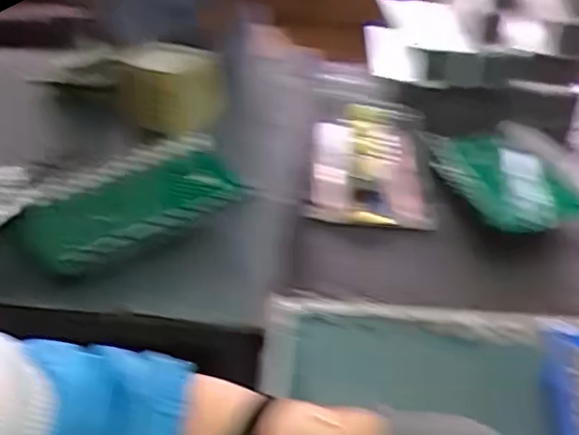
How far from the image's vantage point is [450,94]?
1.032 meters

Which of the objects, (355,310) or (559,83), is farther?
(559,83)

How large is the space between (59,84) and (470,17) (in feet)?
2.320

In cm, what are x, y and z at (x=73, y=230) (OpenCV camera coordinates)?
(-24.5, 1.4, 67.8)

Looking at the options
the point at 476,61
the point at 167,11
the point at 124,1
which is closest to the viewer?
the point at 476,61

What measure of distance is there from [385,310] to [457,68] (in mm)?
512

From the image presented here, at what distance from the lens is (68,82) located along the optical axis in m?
0.989

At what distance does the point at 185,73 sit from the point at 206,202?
0.321m

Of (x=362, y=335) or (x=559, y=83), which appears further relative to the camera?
(x=559, y=83)

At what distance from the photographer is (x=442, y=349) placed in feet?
1.959

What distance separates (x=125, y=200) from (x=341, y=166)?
308 mm

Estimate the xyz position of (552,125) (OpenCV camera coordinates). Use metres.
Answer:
(0.459, -0.161, 1.043)

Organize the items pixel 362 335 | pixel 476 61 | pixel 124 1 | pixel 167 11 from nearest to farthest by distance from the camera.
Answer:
pixel 362 335, pixel 476 61, pixel 167 11, pixel 124 1

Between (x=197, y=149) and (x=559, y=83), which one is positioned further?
(x=559, y=83)

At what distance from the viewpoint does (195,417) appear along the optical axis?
0.383m

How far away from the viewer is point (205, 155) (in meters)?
0.789

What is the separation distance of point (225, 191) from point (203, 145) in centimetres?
8.6

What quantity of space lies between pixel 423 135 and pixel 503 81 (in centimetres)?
22.2

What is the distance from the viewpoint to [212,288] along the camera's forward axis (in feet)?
2.111

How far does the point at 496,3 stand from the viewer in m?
0.940

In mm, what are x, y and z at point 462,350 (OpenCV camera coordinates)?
(171, 131, 590)

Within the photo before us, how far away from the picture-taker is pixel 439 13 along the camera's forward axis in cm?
109.8

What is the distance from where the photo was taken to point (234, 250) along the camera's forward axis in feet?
2.272
